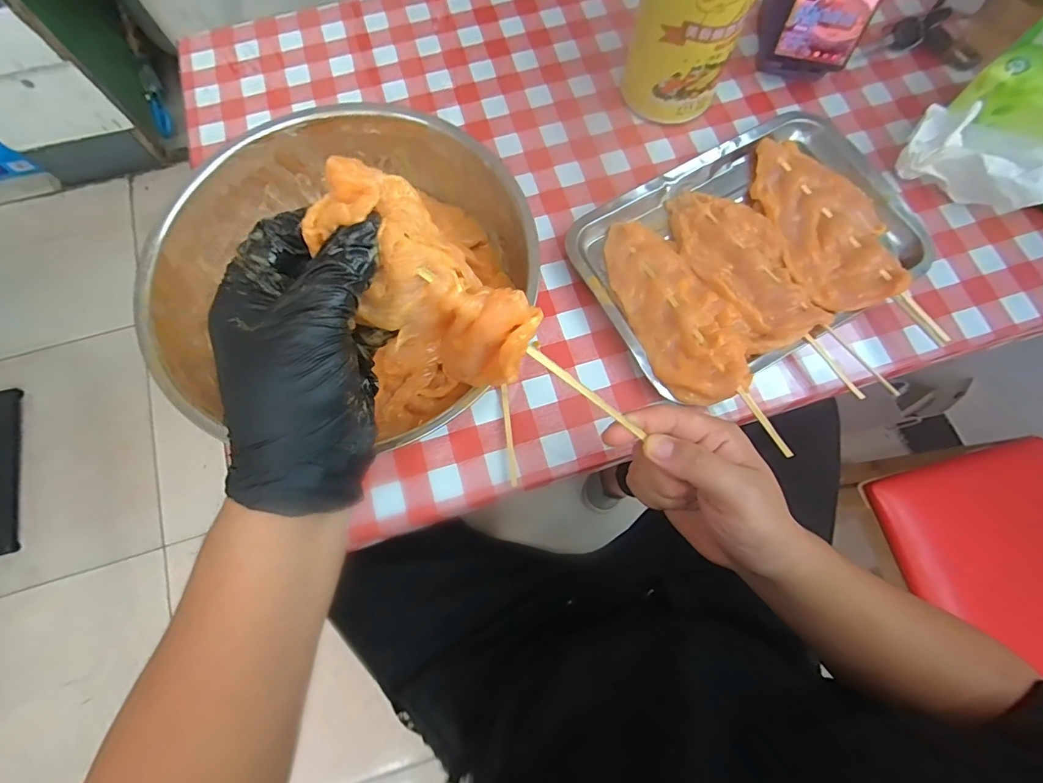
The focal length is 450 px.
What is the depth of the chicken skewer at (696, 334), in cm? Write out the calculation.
Endpoints: (613, 226), (791, 456)
Physical span: about 25.2 cm
Span in pixels = sqrt((791 - 613)^2 + (456 - 226)^2) = 291 px
Distance = focal length * physical span / span in pixels = 450 * 25.2 / 291 = 39.0 cm
